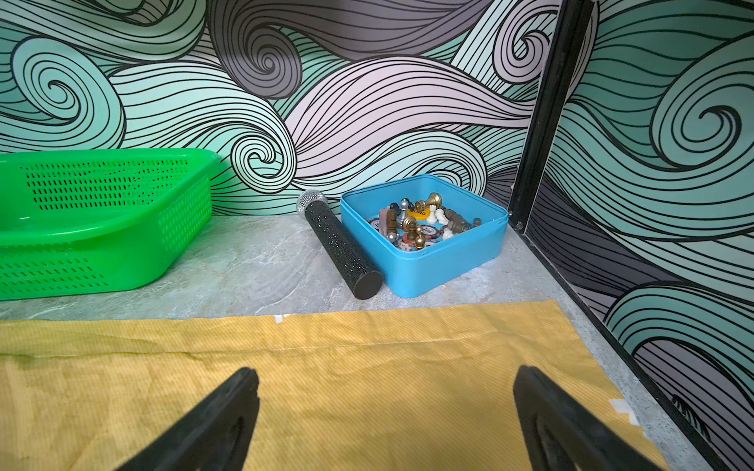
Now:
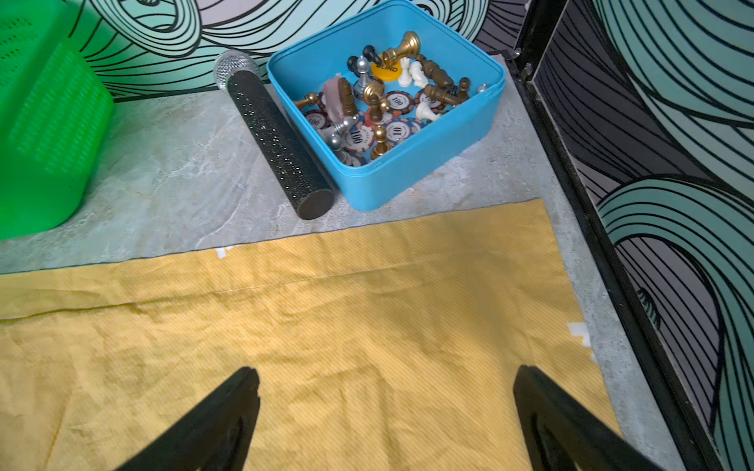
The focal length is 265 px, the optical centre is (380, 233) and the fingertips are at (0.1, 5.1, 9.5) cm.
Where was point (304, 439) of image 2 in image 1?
out of view
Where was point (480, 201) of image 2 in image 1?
[502, 298]
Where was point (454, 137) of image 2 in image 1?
[476, 247]
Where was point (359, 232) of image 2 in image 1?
[402, 312]
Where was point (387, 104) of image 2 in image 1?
[421, 230]
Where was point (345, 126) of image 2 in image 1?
[390, 239]
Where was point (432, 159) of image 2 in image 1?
[460, 263]
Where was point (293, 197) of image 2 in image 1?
[350, 276]
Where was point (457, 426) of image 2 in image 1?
out of view
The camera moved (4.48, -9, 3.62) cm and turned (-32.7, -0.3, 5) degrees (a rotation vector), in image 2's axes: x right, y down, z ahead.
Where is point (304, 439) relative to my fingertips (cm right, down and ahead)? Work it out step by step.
In image 1: out of view, so can't triangulate
Depth ≈ 18.7 cm
Right of the camera ≈ -5.4 cm
Down from the camera ≈ 13.7 cm
From the fingertips = (right, down, depth) − fingertips = (-5.4, 13.7, 18.7) − (0.1, 5.1, 9.5) = (-5.5, 8.6, 9.2) cm
Between the fingers? no
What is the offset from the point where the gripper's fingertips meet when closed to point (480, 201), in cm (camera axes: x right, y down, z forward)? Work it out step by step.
In image 1: (502, 298)
Lens distortion: small, but non-square pixels can throw off triangulation
Depth ≈ 25.9 cm
Right of the camera ≈ 9.8 cm
Down from the camera ≈ -2.9 cm
From the fingertips = (right, down, depth) − fingertips = (9.8, -2.9, 25.9) − (0.1, 5.1, 9.5) = (9.7, -8.0, 16.4) cm
Between the fingers? no
